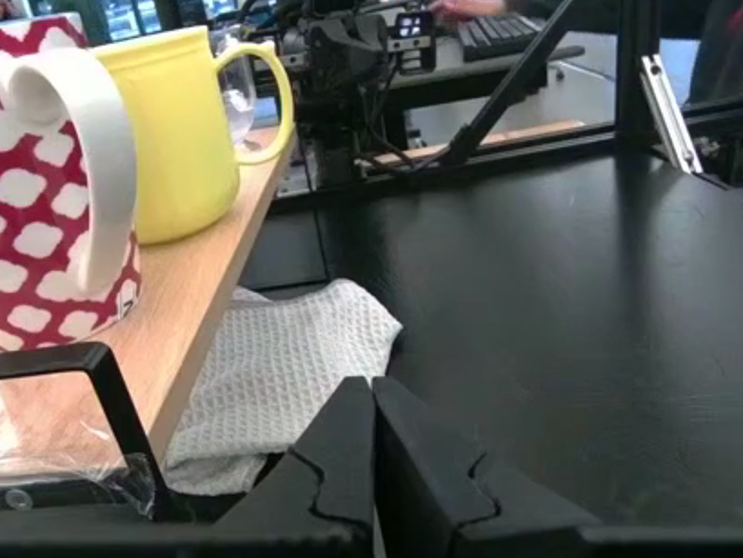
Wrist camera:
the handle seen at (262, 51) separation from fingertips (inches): 9.4
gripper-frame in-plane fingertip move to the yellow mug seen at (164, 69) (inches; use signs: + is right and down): (-3.0, -2.5)
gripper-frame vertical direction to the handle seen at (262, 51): up
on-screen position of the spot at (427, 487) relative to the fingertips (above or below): below
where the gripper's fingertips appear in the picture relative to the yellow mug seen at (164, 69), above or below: below
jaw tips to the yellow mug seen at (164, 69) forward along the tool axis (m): 0.170
